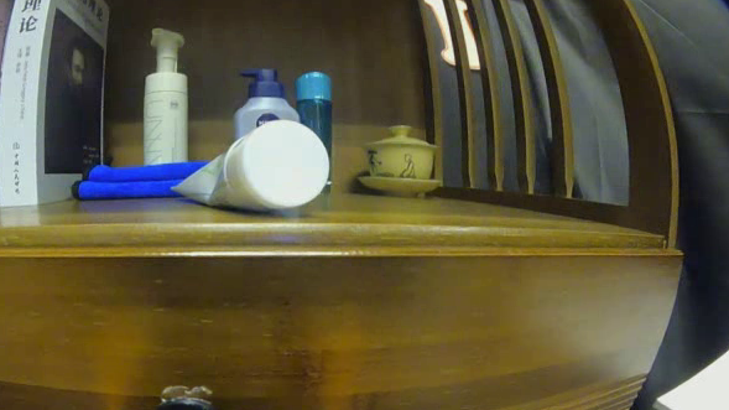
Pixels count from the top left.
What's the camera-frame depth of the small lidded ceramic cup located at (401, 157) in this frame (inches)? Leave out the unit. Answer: 16.1
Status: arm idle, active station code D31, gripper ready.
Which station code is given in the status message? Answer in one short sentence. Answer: The active station code is D31.
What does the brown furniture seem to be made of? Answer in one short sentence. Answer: It seems to be made of wood.
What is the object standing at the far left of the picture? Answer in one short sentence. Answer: It is a thick book with Chinese writing on it.
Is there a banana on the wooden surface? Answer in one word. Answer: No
